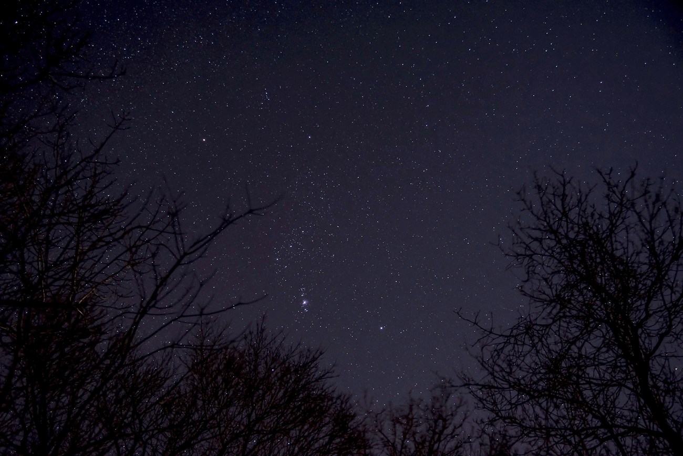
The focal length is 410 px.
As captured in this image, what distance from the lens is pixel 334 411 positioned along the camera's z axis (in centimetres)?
957

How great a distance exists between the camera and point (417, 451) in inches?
516

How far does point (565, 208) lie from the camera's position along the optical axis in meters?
4.92

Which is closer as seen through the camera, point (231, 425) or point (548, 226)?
point (548, 226)

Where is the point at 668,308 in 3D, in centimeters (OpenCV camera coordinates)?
(334, 82, 418)

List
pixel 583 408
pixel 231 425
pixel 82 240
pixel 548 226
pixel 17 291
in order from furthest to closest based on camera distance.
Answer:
pixel 231 425 > pixel 548 226 > pixel 583 408 > pixel 82 240 > pixel 17 291

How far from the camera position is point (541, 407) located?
4340 mm

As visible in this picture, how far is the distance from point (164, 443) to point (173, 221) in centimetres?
418

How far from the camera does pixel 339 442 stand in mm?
8680

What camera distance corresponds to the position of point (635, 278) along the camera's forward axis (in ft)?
14.4

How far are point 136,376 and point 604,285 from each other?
4.78 metres

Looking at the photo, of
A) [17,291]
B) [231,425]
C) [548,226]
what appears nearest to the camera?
[17,291]

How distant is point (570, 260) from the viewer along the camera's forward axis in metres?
4.65

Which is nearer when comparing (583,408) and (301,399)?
(583,408)

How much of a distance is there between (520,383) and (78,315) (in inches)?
166

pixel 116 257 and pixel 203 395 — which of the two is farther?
pixel 203 395

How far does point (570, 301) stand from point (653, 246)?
102 centimetres

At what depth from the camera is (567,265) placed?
4.69m

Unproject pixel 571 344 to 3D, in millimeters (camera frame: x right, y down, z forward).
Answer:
(2523, 1280, 4484)

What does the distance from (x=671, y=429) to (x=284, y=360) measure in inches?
276

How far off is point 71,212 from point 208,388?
577cm

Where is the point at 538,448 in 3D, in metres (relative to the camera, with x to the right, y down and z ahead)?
(1.99, 2.22, 4.13)

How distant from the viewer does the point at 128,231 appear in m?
2.42
